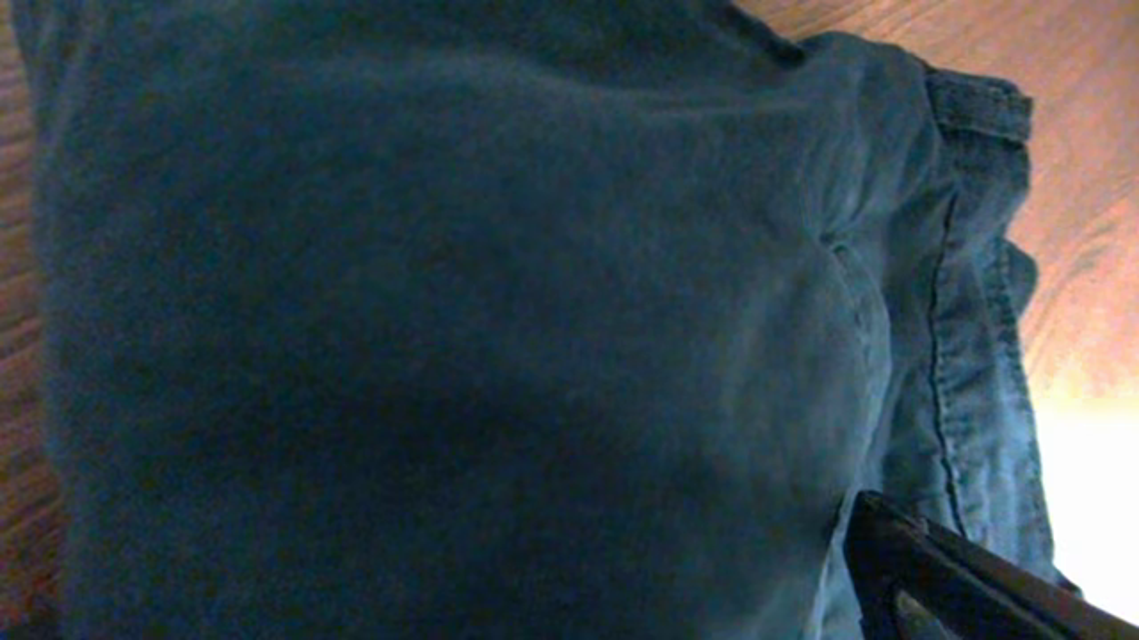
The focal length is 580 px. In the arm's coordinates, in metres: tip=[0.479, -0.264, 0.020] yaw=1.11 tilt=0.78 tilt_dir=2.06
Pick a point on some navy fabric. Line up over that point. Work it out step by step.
Navy fabric: pixel (540, 278)
Going straight down, the gripper lands at: (566, 525)
Gap right in the image ≈ -0.005 m
Gap up in the image ≈ 0.041 m
Image right, in the arm's axes = (cos(yaw), sin(yaw)) = (cos(1.11), sin(1.11)) = (0.445, 0.896)
Image up, in the arm's axes = (-sin(yaw), cos(yaw)) = (-0.896, 0.445)
Move = gap right × image right + gap up × image up = -0.005 × (0.445, 0.896) + 0.041 × (-0.896, 0.445) = (-0.039, 0.014) m
Target = tip + move = (0.479, -0.264) + (-0.039, 0.014) = (0.440, -0.250) m
Length of the move = √((-0.039)² + 0.014²) = 0.041 m
Lined up before moving (within 0.02 m)? 0.041 ≥ 0.02, so no
